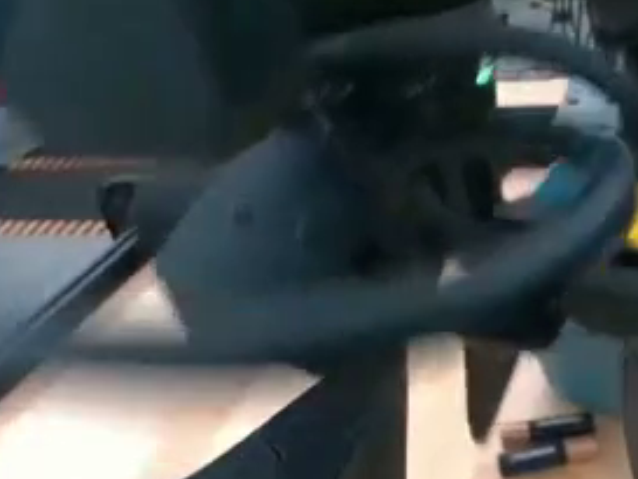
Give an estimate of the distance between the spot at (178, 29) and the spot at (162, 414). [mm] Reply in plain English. Straight-line distance, the spot at (178, 29) to the spot at (162, 414): 347 mm.
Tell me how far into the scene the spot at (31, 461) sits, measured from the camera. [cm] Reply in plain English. The spot at (31, 461) sits 43.1 cm from the camera.
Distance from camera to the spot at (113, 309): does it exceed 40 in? No.
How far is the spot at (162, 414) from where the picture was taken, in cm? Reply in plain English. Seen from the camera, the spot at (162, 414) lies at a depth of 43.2 cm.
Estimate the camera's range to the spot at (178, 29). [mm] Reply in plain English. Along the camera's viewing axis, the spot at (178, 29) is 114 mm out.
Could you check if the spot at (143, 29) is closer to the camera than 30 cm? Yes.
